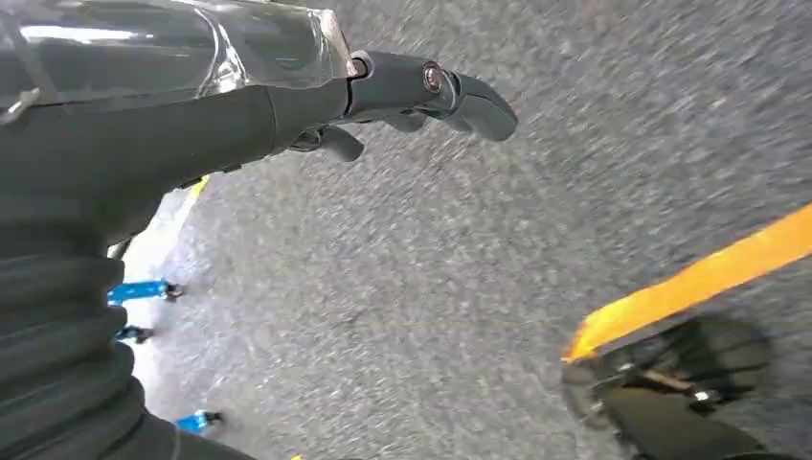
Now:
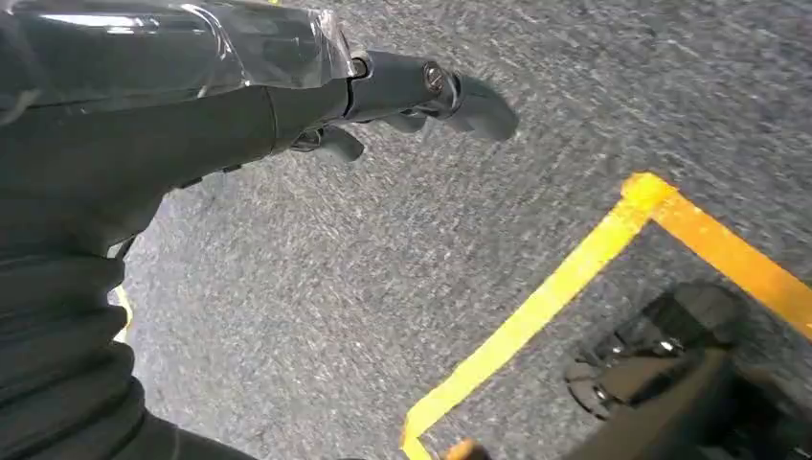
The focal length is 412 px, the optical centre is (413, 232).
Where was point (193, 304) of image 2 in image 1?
[227, 245]
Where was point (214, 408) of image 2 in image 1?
[235, 352]
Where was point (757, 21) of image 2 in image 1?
out of view
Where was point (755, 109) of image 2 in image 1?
out of view
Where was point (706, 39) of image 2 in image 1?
out of view
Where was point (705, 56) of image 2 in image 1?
out of view
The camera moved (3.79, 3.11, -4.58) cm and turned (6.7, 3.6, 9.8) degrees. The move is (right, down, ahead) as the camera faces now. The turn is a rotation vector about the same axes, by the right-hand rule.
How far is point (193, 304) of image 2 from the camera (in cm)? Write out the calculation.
Same point in image 1: (227, 245)
Lens distortion: small
Corrected for the turn = (227, 245) rotated by (-6.7, -3.6, -9.8) degrees = (201, 330)
Shift in y = 330 − 304 = 26 px
Pixels from centre = 330 − 232 = 98 px
Depth = (focal length × move down − pixels from centre × move ahead) ÷ shift = (412 × 3.11 − 98 × (-4.58)) ÷ 26 = (1281.32 − (-448.84)) ÷ 26 = 1730.16 ÷ 26 = 66.5 cm
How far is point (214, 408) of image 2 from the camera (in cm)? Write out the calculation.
Same point in image 1: (235, 352)
Lens distortion: small
Corrected for the turn = (235, 352) rotated by (-6.7, -3.6, -9.8) degrees = (223, 444)
Shift in y = 444 − 408 = 36 px
Pixels from centre = 444 − 232 = 212 px
Depth = (focal length × move down − pixels from centre × move ahead) ÷ shift = (412 × 3.11 − 212 × (-4.58)) ÷ 36 = (1281.32 − (-970.96)) ÷ 36 = 2252.28 ÷ 36 = 62.6 cm
